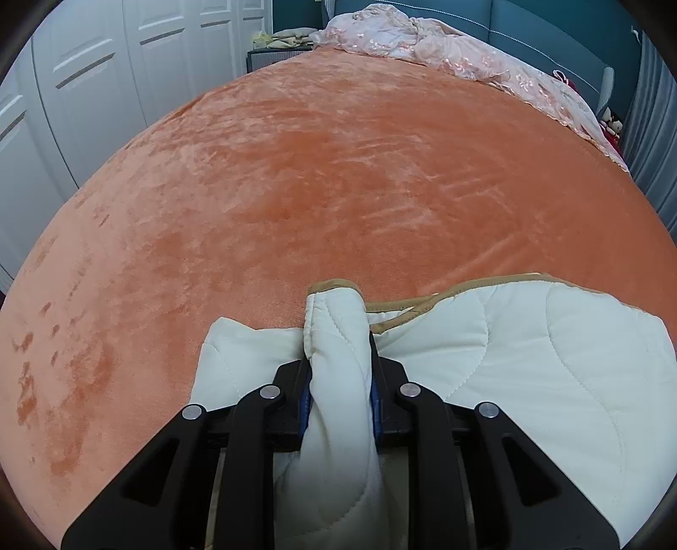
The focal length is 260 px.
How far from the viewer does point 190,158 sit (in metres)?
0.221

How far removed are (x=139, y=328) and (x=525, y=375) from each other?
223 millimetres

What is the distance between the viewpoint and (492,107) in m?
0.472

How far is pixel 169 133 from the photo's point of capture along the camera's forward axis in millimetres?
262

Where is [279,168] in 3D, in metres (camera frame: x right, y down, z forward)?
(-0.053, -0.095, 0.214)

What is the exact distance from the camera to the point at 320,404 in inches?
3.20

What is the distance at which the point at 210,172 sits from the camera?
20.6cm

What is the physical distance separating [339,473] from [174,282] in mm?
138

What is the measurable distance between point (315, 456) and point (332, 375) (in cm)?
3.0

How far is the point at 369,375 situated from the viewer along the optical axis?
0.091 meters

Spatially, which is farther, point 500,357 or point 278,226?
point 278,226

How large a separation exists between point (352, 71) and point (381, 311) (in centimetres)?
65.4

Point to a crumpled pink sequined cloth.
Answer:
[423,42]

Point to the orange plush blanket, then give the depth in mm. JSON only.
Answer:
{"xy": [317, 169], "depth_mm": 217}

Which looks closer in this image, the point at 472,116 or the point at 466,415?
the point at 466,415

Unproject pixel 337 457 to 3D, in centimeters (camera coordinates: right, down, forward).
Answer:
(0.0, 5.9, 6.9)

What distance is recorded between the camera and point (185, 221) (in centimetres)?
16.8

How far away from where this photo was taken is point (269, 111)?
30.3cm

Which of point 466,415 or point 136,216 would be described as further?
point 136,216
